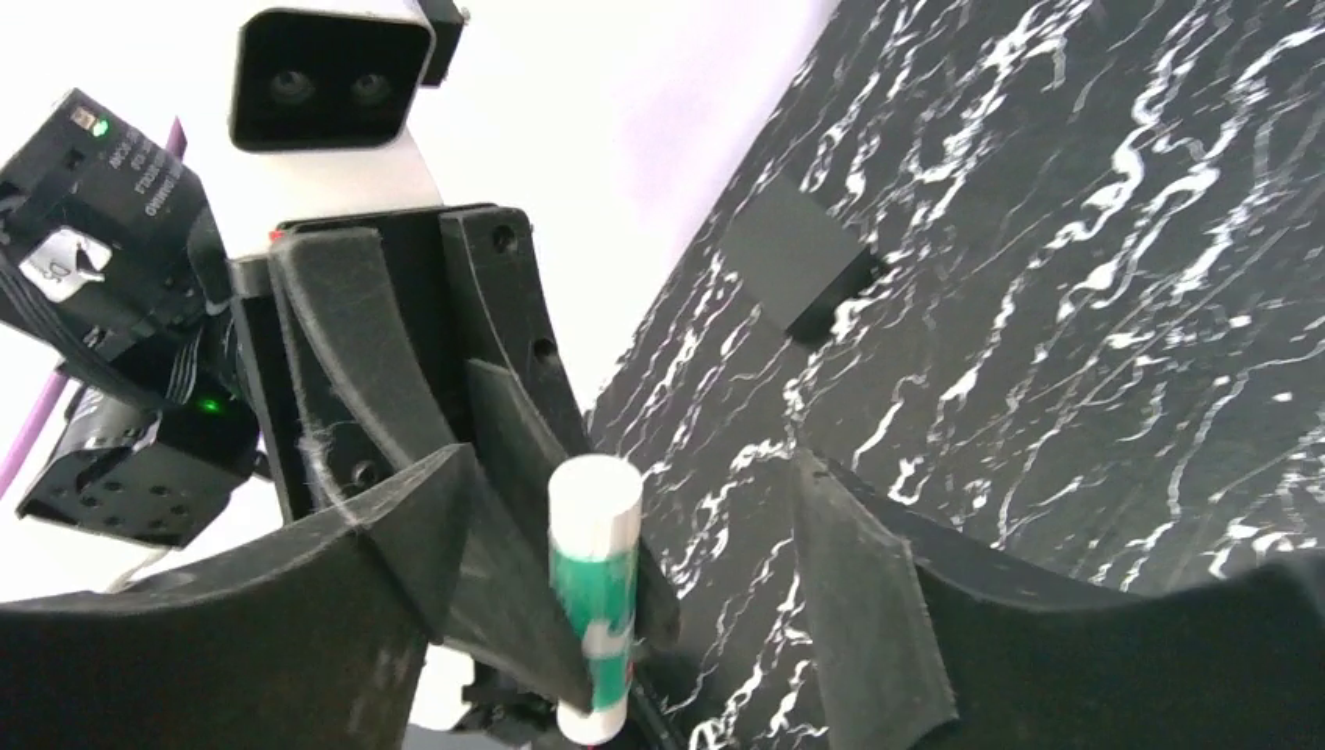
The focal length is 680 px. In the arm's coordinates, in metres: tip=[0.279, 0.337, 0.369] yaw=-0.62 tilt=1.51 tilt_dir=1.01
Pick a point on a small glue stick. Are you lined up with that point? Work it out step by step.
Small glue stick: pixel (596, 485)
Going straight down, the gripper lands at: (627, 462)
Gap right in the picture ≈ -0.005 m
Gap up in the picture ≈ -0.006 m
Picture right, in the arm's axes = (cos(yaw), sin(yaw)) = (cos(-0.62), sin(-0.62)) = (0.814, -0.581)
Picture up, in the arm's axes = (-sin(yaw), cos(yaw)) = (0.581, 0.814)
Move = gap right * picture right + gap up * picture up = -0.005 * (0.814, -0.581) + (-0.006) * (0.581, 0.814) = (-0.008, -0.002) m
New position = tip + move = (0.279, 0.337) + (-0.008, -0.002) = (0.271, 0.335) m
Length of the move = sqrt((-0.008)^2 + (-0.002)^2) = 0.008 m
Lined up (within 0.02 m)? 0.008 < 0.02, so yes
